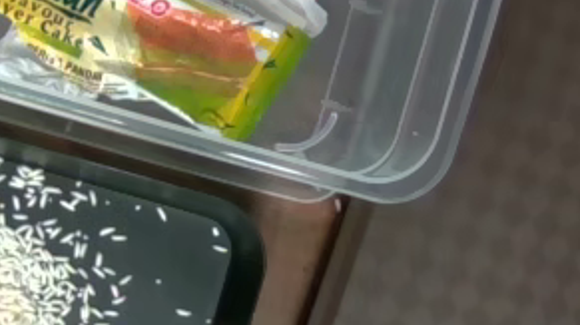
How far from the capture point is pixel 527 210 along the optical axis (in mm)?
311

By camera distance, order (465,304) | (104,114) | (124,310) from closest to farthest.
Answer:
(104,114) → (124,310) → (465,304)

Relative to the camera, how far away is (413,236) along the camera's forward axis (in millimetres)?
301

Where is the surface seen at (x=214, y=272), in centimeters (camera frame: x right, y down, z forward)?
(-3.4, 4.9, 28.5)

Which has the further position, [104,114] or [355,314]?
[355,314]

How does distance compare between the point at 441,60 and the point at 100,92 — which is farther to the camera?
the point at 100,92

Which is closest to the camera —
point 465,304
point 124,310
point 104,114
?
point 104,114

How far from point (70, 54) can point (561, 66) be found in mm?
223

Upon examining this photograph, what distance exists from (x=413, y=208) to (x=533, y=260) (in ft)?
0.212

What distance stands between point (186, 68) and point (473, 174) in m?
0.142

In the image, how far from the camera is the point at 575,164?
31.6cm

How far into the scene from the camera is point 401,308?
0.298 m

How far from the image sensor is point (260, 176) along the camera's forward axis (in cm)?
28.8

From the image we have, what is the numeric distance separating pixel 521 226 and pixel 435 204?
0.044m

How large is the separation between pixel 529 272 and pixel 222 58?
17.6 cm

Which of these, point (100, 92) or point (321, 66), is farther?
point (321, 66)

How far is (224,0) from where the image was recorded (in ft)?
0.856

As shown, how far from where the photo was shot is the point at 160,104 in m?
0.256

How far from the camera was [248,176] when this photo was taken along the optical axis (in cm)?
28.8

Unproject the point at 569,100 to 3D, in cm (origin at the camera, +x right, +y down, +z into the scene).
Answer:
(13.2, -2.9, 31.7)

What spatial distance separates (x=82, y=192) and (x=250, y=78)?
0.288 ft

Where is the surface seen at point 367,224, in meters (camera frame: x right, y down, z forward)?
(0.035, 0.029, 0.297)

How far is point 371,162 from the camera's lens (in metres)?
0.216
